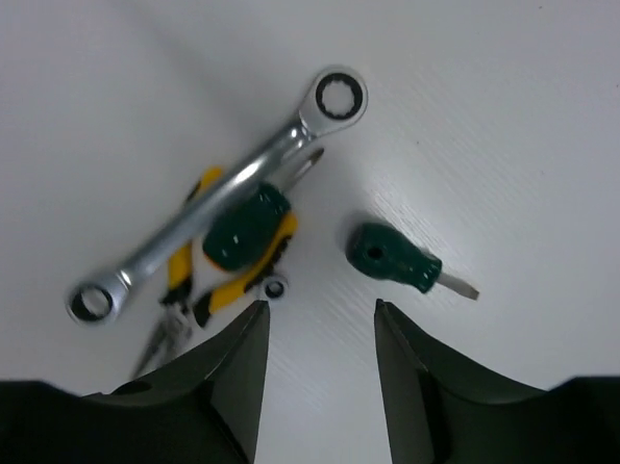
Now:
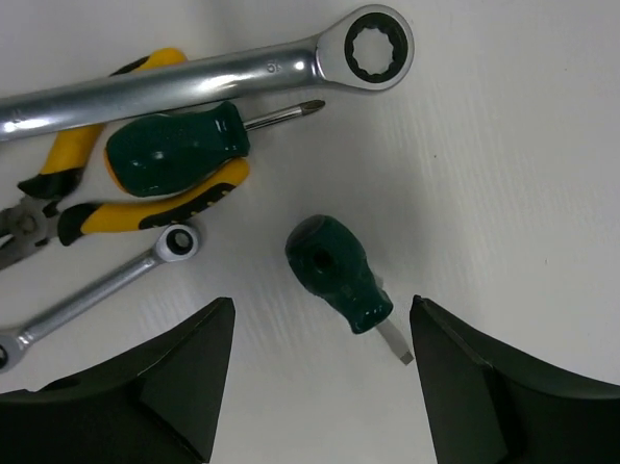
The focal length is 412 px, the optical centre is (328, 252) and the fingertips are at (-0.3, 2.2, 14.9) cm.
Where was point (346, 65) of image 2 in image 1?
[324, 117]
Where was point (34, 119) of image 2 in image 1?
[154, 255]
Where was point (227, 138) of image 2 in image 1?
[273, 205]
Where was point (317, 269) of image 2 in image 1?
[375, 261]
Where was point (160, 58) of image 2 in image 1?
[209, 177]
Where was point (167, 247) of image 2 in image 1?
[267, 296]
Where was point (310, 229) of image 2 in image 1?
[356, 236]
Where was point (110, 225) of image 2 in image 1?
[225, 299]
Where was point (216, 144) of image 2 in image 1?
[268, 212]
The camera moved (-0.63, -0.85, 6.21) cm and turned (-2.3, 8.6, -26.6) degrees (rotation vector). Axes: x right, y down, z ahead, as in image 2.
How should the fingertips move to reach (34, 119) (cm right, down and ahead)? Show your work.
Match in image 1: (154, 255)
Lens distortion: small
Corrected for the turn = (154, 255) rotated by (2.3, -8.6, 26.6) degrees = (100, 139)
Disparity in x = 100 - 34 = 66 px
Pixels from centre = 100 - 328 = -228 px
Depth = (focal length · move right - pixels from centre · move ahead) / disparity = (412 · (-0.63) - (-228) · 6.21) / 66 = (-259.56 - (-1415.88)) / 66 = 1156.32 / 66 = 17.5 cm
Right of the camera ≈ -12.7 cm
Down from the camera ≈ -5.8 cm
Offset = (right, down, depth) - fingertips = (-12.7, -5.8, 17.5) - (-0.3, 2.2, 14.9) = (-12.4, -8.0, 2.6) cm
If I closed now, would that point be between the fingertips? no
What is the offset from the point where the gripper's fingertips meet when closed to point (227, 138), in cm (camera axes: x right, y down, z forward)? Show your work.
Match in image 1: (273, 205)
Lens distortion: small
Corrected for the turn = (273, 205) rotated by (2.3, -8.6, 26.6) degrees = (242, 152)
Disparity in x = 242 - 227 = 15 px
Pixels from centre = 242 - 328 = -86 px
Depth = (focal length · move right - pixels from centre · move ahead) / disparity = (412 · (-0.63) - (-86) · 6.21) / 15 = (-259.56 - (-534.06)) / 15 = 274.5 / 15 = 18.3 cm
Right of the camera = (x - centre x) · depth / focal length = (227 - 328) · 18.3 / 412 = -4.5 cm
Down from the camera = (y - centre y) · depth / focal length = (138 - 252) · 18.3 / 412 = -5.1 cm
Offset = (right, down, depth) - fingertips = (-4.5, -5.1, 18.3) - (-0.3, 2.2, 14.9) = (-4.2, -7.3, 3.4) cm
If I closed now, would that point be between the fingertips? no
